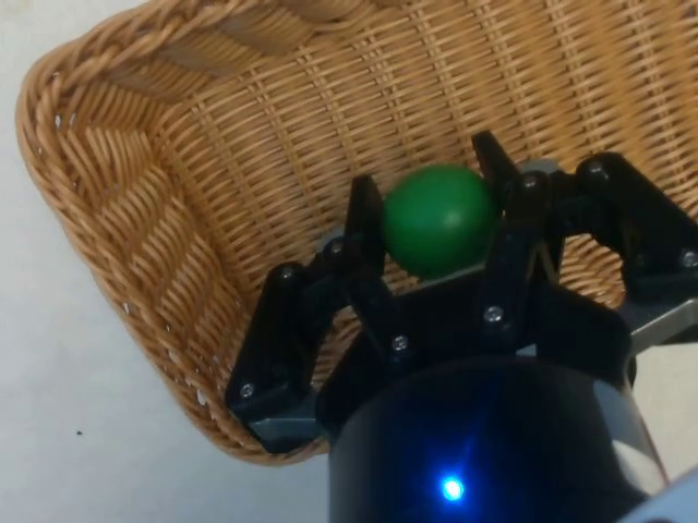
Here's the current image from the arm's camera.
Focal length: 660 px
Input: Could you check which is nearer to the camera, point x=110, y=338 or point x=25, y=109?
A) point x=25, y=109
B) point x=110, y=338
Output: A)
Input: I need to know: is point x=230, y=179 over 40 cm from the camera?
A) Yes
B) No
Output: B)
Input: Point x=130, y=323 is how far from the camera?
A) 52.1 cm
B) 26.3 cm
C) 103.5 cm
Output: B)
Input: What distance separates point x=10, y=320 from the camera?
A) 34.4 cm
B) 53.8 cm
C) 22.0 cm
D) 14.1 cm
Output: A)
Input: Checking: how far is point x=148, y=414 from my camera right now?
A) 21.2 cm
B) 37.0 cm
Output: B)
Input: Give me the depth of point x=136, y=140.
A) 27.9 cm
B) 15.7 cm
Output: A)
